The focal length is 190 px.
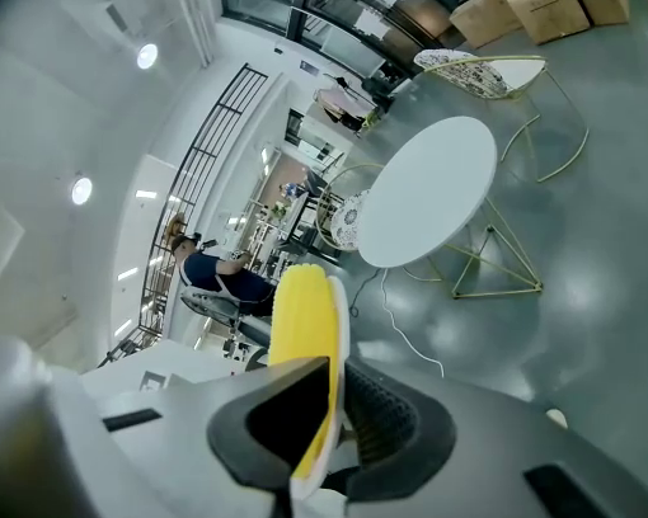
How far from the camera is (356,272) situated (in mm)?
1917

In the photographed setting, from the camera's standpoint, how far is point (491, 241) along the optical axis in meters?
0.761

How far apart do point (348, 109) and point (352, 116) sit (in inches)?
7.16

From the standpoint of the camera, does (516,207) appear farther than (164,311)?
No

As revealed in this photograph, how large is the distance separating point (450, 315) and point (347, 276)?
4.238 ft

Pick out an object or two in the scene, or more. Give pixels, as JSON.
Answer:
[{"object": "seated person", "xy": [221, 274]}]

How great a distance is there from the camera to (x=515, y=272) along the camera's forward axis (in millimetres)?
605

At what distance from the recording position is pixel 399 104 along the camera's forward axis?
2.959 m

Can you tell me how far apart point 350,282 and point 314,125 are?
479.5cm

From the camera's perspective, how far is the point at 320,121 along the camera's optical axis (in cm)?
454.5

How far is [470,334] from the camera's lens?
2.284 feet

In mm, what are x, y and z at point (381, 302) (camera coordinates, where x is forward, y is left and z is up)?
(1376, -431, -329)

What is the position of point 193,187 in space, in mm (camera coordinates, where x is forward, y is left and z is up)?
(4187, 3206, 1771)

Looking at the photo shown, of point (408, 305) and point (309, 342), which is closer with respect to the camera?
point (309, 342)

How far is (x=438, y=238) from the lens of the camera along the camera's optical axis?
1.094 feet

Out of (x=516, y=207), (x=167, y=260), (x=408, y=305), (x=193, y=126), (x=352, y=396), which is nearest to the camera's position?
(x=352, y=396)

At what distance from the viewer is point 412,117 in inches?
92.54

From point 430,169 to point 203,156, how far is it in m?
5.377
